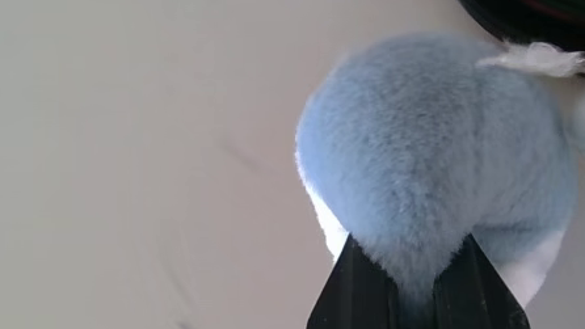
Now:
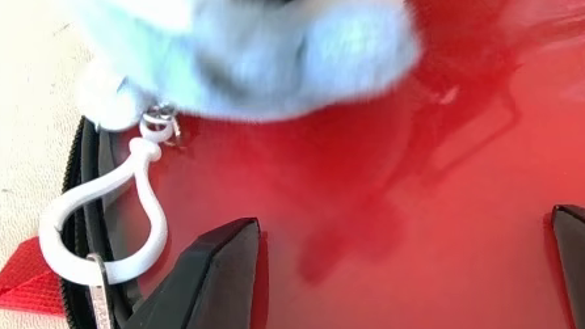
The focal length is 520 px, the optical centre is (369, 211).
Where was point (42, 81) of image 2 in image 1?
out of view
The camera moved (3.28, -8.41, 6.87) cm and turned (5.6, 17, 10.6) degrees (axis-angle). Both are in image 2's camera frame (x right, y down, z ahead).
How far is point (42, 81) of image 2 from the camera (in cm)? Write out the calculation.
Same point in image 1: out of view, so can't triangulate
Depth ≈ 18.3 cm
